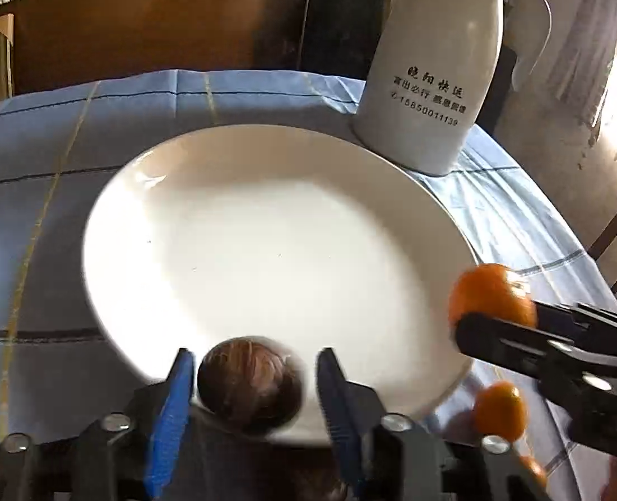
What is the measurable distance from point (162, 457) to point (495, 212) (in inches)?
16.24

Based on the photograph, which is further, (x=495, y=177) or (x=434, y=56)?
(x=495, y=177)

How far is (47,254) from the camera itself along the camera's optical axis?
0.185 m

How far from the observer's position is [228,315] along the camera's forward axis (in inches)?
7.30

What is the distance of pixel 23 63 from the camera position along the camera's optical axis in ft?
2.040

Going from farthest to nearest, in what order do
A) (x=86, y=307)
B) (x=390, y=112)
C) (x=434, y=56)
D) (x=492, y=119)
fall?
(x=492, y=119) → (x=390, y=112) → (x=434, y=56) → (x=86, y=307)

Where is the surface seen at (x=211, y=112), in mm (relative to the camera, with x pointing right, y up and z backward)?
(-107, 161, -366)

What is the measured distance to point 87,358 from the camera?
0.491 ft

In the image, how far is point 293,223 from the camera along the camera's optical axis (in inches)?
9.93

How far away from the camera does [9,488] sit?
0.122ft

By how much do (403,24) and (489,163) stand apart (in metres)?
0.247

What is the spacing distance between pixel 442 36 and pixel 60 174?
38.8cm

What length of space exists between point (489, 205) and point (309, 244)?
26.8 cm

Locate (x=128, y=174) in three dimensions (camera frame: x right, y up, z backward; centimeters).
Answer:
(-12.0, 5.4, -20.8)

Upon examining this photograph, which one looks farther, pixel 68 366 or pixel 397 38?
pixel 397 38

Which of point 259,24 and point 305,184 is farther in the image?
point 259,24

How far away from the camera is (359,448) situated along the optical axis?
0.072 m

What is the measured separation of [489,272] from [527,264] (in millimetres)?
233

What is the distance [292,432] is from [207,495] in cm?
5.5

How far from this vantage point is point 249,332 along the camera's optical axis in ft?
0.594

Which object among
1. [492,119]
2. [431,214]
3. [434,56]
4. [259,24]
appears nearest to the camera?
[431,214]

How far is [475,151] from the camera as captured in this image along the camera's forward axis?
470mm

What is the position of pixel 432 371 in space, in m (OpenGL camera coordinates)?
(0.071, -0.065, -0.175)
